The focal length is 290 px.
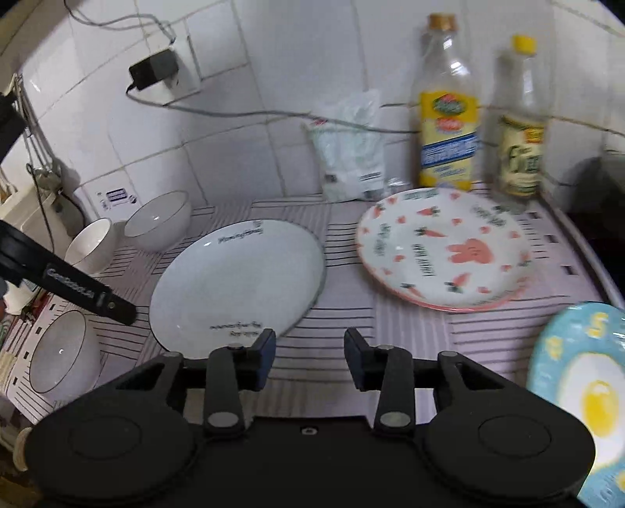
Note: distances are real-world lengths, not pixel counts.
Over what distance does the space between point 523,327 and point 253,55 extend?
0.447 meters

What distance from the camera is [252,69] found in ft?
1.050

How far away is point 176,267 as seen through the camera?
0.321 metres

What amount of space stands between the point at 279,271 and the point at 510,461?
26.8 centimetres

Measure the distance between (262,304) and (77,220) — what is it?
0.601 metres

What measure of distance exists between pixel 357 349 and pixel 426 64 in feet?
1.187

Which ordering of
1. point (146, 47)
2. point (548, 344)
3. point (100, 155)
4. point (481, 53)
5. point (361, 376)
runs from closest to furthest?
point (361, 376) < point (548, 344) < point (481, 53) < point (146, 47) < point (100, 155)

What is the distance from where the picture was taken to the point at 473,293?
0.248m

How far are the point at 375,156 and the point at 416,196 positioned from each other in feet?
0.243

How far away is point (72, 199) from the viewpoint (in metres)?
0.505

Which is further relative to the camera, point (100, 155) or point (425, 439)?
point (100, 155)

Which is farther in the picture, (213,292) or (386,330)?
(213,292)

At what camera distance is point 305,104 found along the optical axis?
35.3cm

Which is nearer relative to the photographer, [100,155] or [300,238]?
[300,238]

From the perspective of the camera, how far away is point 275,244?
0.320 m

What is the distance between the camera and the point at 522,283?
0.214 m

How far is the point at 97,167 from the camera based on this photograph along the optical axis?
0.445 meters

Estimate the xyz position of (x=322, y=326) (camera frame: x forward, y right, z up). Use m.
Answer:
(0.261, 0.012, -0.050)

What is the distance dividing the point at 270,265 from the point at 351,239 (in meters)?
0.104

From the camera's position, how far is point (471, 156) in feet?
0.952

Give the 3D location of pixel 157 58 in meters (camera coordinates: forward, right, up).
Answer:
(0.258, -0.193, 0.273)

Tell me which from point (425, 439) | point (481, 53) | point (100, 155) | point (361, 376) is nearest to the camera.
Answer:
point (425, 439)

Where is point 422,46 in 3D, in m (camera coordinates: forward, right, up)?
(0.267, 0.146, 0.290)
